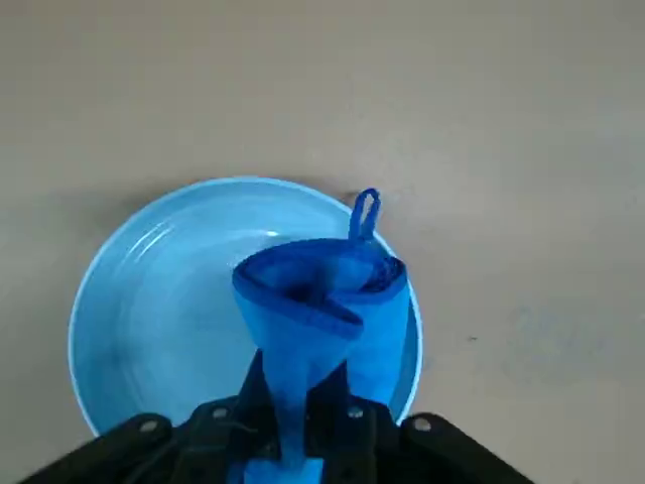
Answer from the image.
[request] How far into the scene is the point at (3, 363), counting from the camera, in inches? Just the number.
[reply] 9.2
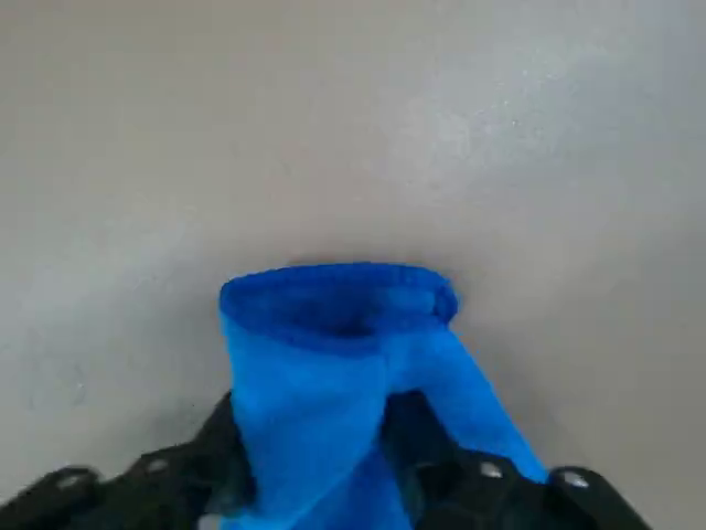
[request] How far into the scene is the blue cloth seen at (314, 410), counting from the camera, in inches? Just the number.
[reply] 4.7
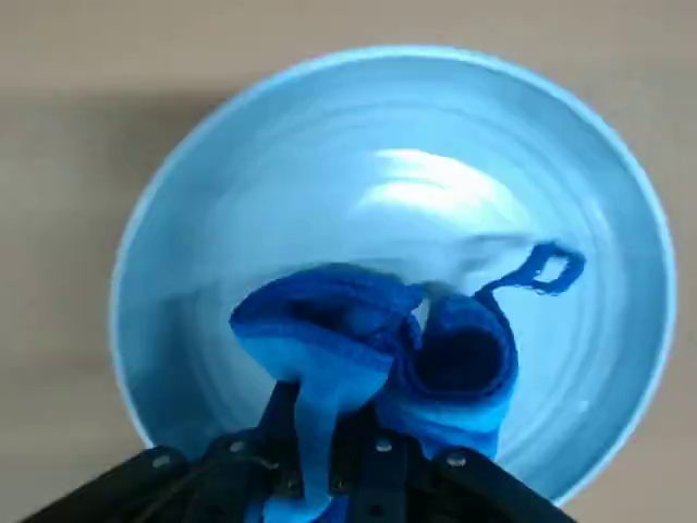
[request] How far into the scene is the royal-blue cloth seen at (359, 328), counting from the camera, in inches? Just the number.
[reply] 5.7
